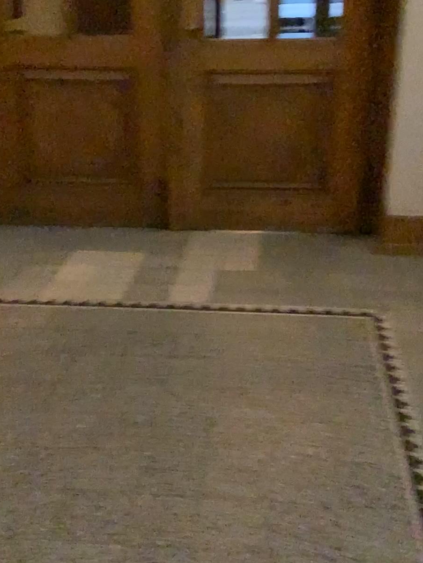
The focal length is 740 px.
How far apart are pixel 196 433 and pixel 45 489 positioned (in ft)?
1.72

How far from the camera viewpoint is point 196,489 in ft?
7.33

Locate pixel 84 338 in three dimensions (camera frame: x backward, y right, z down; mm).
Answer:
(-3092, -527, 234)

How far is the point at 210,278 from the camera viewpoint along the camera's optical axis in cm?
363

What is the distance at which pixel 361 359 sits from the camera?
9.56 ft

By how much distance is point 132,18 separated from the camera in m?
3.87

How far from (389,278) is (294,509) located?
1.74m

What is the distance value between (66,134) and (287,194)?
129 centimetres

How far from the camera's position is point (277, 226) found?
13.9 feet

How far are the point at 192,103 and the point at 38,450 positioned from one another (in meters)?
2.26

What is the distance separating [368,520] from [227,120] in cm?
251

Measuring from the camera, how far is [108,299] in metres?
3.43

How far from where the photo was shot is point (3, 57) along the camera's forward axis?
399 centimetres

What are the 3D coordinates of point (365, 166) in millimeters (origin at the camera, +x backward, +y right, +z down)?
(-4105, 853, -641)

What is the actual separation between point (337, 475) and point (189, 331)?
1.05m

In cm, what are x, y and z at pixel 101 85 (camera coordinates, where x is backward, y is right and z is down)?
(-404, -60, -107)

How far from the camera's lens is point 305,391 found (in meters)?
2.72

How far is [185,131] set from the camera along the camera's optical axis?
13.4 feet
